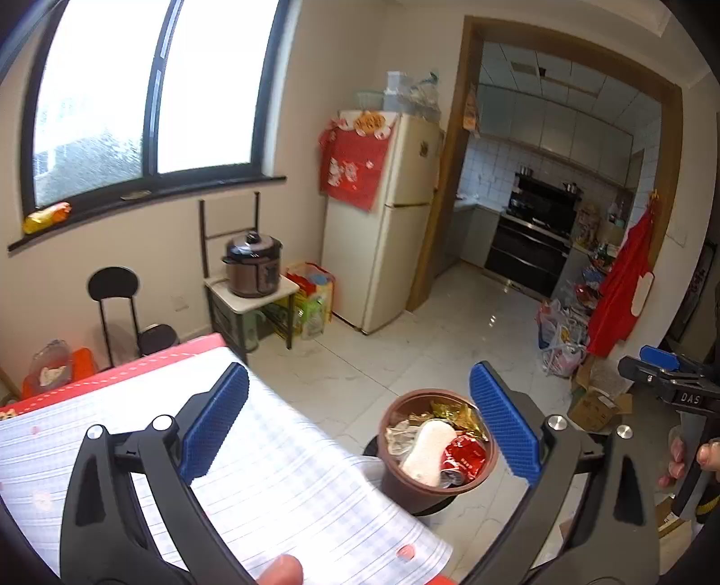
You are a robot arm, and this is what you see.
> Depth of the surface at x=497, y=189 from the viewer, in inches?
124.0 inches.
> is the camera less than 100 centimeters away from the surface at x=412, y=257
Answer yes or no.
No.
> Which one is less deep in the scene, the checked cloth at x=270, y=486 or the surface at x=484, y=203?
The checked cloth at x=270, y=486.
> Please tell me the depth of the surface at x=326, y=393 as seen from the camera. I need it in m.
1.375 meters.
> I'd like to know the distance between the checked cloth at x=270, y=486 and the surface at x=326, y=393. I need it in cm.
108.4 centimeters.
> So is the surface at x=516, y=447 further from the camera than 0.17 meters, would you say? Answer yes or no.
No.
